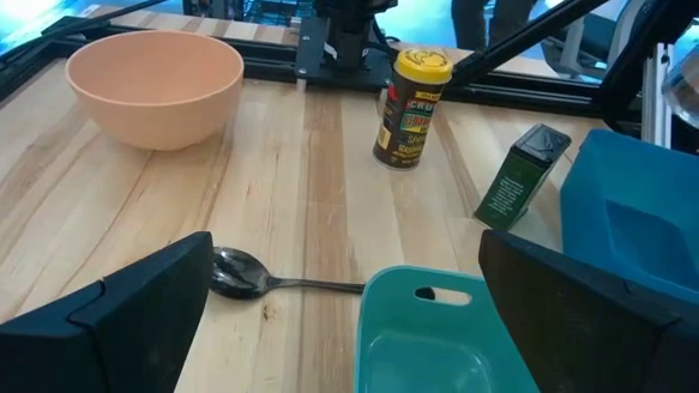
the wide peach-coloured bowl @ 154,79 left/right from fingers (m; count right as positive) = -0.18
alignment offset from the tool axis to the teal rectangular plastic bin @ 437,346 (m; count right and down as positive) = (0.07, 0.13)
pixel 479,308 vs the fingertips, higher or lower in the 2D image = lower
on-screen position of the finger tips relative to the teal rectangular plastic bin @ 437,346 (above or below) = above
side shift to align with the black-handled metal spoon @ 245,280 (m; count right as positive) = -0.06
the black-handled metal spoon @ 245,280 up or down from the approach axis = down
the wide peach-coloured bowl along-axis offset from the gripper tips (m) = 0.32
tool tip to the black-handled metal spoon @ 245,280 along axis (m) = 0.13
